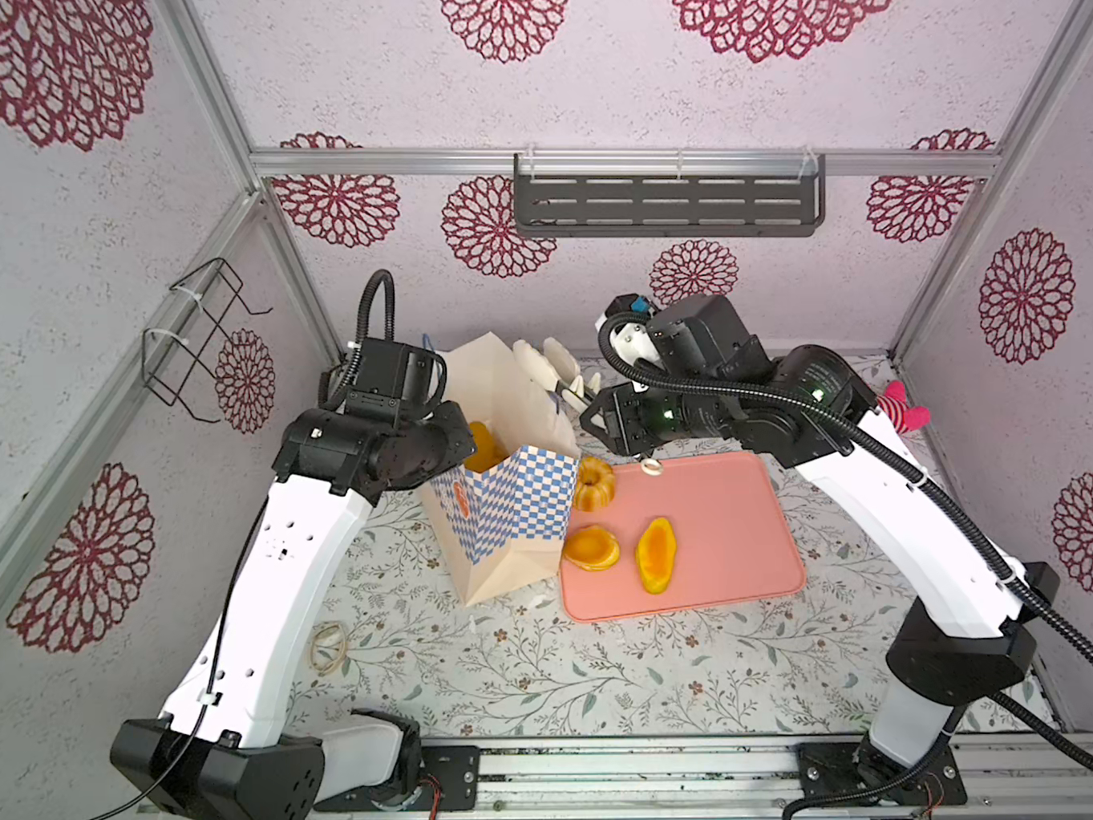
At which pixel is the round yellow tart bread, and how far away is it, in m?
(593, 548), 0.907 m
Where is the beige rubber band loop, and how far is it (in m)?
(314, 634), 0.858 m
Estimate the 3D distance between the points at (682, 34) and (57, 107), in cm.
74.0
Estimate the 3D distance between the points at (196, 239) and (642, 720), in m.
0.920
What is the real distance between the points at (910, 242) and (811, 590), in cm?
65.6
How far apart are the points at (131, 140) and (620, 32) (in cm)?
63.5
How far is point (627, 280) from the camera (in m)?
1.149
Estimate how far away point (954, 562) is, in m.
0.426
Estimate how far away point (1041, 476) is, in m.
0.908
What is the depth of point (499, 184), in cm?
99.7
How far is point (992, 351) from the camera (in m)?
1.013
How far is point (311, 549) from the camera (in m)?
0.432
